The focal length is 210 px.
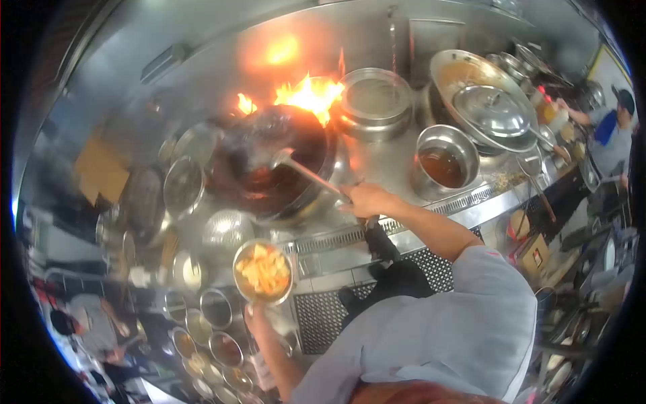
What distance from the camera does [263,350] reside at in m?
0.346

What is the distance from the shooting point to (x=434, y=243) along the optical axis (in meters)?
0.384

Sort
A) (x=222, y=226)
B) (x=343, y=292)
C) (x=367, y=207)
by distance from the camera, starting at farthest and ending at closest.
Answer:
(x=343, y=292), (x=222, y=226), (x=367, y=207)

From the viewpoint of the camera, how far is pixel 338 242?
749 mm

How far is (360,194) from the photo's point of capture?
17.11 inches

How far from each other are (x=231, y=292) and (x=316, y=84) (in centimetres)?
83.9

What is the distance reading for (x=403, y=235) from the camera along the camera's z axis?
68.2 cm

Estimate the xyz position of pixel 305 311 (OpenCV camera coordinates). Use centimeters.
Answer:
(-16.8, 89.9, 122.9)

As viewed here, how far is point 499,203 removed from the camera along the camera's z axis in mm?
634

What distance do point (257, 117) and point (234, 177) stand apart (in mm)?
265

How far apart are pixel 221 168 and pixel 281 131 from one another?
283 millimetres

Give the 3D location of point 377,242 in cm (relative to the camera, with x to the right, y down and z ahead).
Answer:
(15.0, 19.1, 62.8)

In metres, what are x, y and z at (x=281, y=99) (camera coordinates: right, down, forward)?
(-0.196, -0.332, 0.766)

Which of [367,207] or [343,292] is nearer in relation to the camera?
[367,207]

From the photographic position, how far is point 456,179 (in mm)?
740

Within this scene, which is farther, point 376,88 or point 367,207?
point 376,88

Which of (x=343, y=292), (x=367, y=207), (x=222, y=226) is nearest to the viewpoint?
(x=367, y=207)

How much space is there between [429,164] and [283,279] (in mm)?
663

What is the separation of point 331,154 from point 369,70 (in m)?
0.434

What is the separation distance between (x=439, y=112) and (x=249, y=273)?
0.911m

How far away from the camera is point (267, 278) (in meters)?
0.473

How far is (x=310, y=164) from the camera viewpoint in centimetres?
77.8

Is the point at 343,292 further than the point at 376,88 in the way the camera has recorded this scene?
Yes
